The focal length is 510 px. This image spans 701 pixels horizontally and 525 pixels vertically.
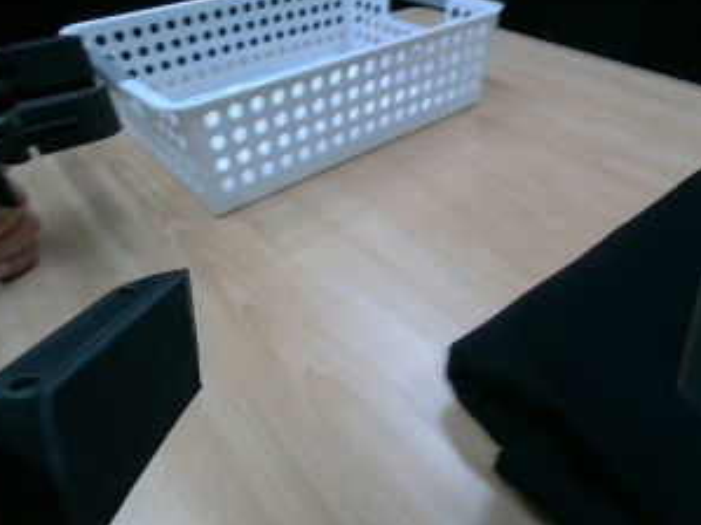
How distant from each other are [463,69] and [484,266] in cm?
20.4

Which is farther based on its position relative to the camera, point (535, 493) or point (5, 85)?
point (5, 85)

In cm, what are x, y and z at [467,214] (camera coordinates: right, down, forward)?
(7.8, -3.2, 33.4)

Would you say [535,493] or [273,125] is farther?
[273,125]

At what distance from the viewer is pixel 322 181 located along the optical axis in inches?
14.75

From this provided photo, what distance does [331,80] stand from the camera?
1.125 ft

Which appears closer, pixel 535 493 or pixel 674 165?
pixel 535 493

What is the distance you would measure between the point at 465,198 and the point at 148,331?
29.6cm

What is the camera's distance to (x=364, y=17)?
54.1cm

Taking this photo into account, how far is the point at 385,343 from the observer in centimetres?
25.6

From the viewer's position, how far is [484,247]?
30.6cm

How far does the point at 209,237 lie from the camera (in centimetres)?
33.2

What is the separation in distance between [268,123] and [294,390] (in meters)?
0.18

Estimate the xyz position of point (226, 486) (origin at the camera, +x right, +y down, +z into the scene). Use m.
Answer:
(-0.049, 0.089, 0.205)

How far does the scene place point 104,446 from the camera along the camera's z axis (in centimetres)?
6.9

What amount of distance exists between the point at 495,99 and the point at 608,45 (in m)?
1.26

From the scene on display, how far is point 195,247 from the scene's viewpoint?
0.33 m

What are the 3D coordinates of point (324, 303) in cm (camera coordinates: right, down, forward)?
(-1.4, 2.2, 28.0)

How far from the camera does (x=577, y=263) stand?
24.2 centimetres

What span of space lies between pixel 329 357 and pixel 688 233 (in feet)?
0.64

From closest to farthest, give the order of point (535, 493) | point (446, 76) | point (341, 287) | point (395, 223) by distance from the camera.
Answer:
point (535, 493) < point (341, 287) < point (395, 223) < point (446, 76)

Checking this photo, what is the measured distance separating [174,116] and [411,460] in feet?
0.73

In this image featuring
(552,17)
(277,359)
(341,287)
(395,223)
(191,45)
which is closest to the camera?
(277,359)
